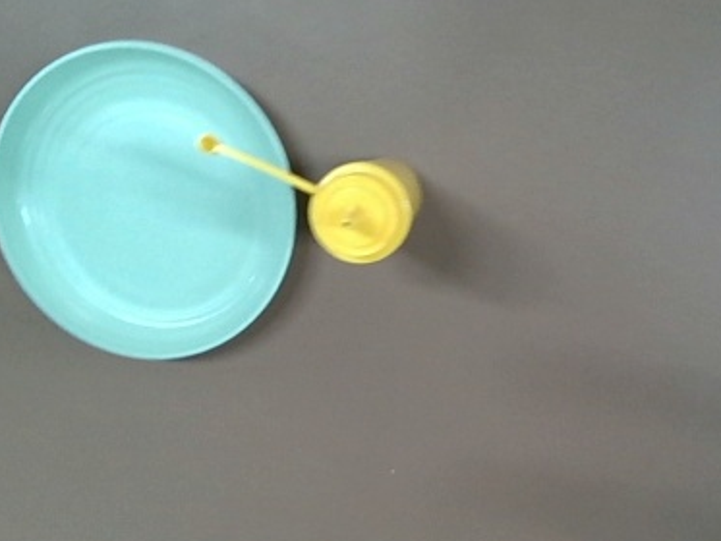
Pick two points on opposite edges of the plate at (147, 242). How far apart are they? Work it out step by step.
Physical span ≈ 19.9 cm
Edges: (111, 43), (171, 358)
Apparent span = √((171 − 111)² + (358 − 43)²) = 321 px
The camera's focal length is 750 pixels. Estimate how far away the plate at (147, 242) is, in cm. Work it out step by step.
Distance from the camera = focal length × physical span ÷ apparent span = 750 × 19.9 ÷ 321 = 46.5 cm
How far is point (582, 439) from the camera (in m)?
0.53
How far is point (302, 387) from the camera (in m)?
0.53
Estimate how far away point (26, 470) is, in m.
0.55
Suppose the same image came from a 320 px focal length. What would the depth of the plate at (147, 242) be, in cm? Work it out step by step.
Distance from the camera = focal length × physical span ÷ apparent span = 320 × 19.9 ÷ 321 = 19.8 cm
